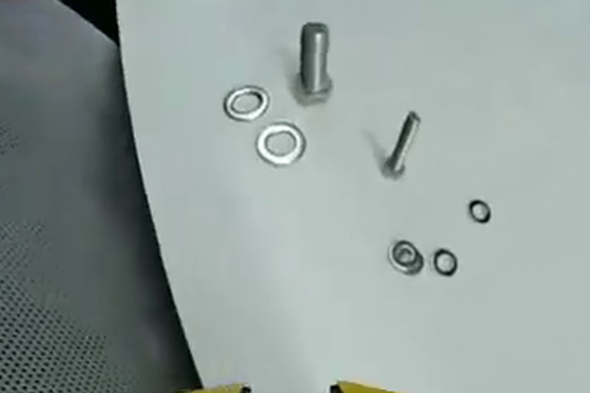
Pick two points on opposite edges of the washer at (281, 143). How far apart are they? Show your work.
Actual size ≈ 3.5 cm
Opposite edges: (258, 143), (305, 143)
Size in pixels = 305 - 258 = 47 px
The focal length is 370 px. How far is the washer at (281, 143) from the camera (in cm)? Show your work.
Distance = focal length * actual size / size in pixels = 370 * 3.5 / 47 = 27.6 cm
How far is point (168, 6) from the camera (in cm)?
35.8
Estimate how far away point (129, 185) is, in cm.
30.0
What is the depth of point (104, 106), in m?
0.31
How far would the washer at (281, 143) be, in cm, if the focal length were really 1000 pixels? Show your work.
Distance = focal length * actual size / size in pixels = 1000 * 3.5 / 47 = 74.5 cm
